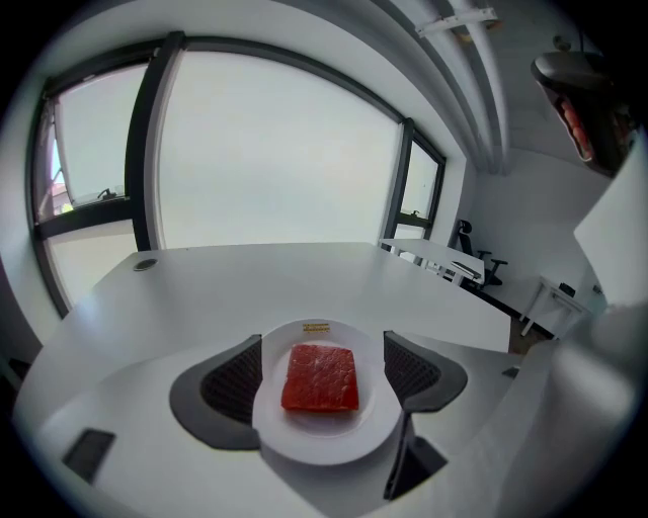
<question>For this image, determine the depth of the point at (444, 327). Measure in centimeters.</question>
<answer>22.1 cm</answer>
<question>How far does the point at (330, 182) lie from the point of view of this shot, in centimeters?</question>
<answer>88.1 cm</answer>
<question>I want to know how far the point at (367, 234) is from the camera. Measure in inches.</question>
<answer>48.5 in</answer>
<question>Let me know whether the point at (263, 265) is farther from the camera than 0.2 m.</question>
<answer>Yes</answer>
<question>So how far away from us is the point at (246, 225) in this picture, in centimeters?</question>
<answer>72.6 cm</answer>
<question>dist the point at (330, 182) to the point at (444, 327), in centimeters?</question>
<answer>91.0 cm</answer>
